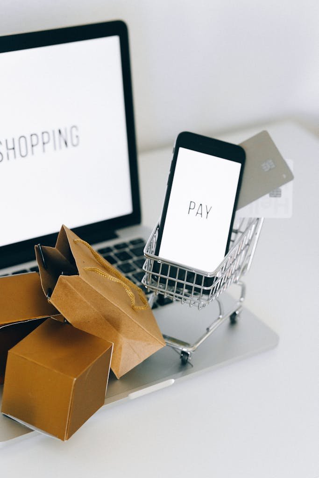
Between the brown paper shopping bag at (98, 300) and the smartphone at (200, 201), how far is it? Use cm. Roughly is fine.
14 cm
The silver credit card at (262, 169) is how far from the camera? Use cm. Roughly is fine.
80 cm
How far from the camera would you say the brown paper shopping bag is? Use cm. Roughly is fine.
74 cm
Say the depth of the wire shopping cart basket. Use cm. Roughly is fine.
77 cm
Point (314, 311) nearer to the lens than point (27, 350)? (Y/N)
N
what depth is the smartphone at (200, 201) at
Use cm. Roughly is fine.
79 cm
